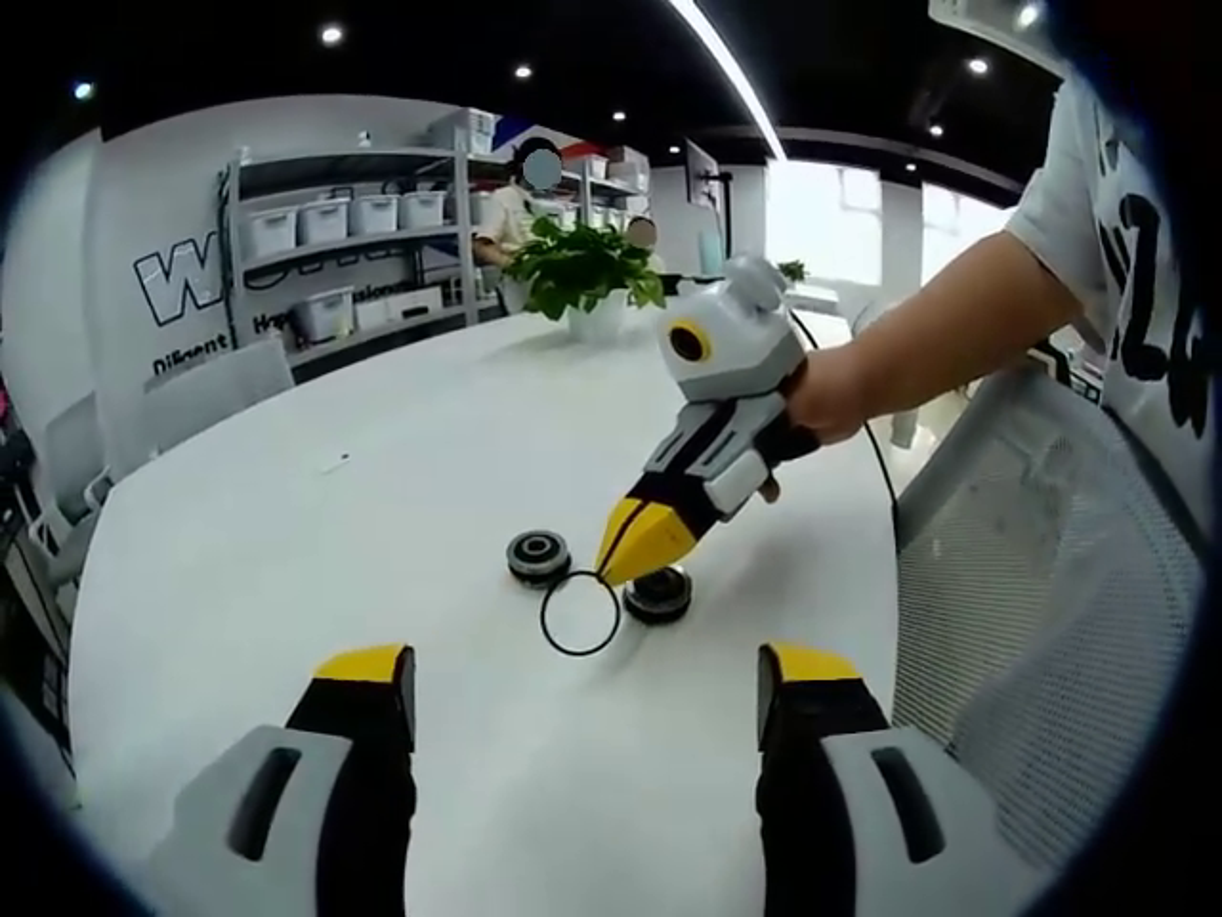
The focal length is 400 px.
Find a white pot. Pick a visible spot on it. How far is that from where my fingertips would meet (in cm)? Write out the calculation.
Where the fingertips would meet: pixel (614, 654), depth ~ 11.6 cm
White pot: pixel (596, 325), depth ~ 88.4 cm
Ahead = object depth - fingertip depth = 88.4 - 11.6 = 76.8 cm
Right of the fingertips ~ -1.8 cm
Down from the fingertips ~ -37.7 cm
Distance = sqrt(ahead**2 + right**2 + down**2) = sqrt(76.8**2 + (-1.8)**2 + (-37.7)**2) = 85.6 cm
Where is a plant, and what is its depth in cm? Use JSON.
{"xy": [575, 266], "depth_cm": 79.3}
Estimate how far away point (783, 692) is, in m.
0.077
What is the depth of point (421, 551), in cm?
29.1
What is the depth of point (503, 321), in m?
1.296
